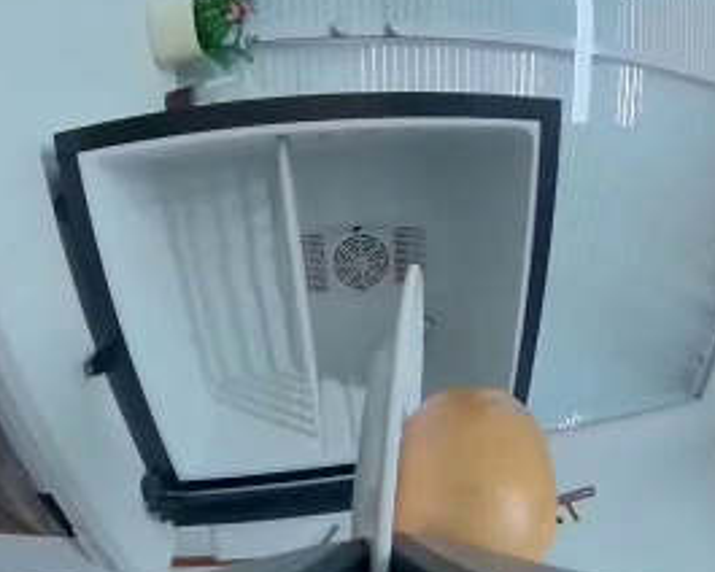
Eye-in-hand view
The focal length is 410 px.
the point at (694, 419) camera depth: 47.4 in
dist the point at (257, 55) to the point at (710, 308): 58.6 in
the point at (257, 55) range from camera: 28.6 in
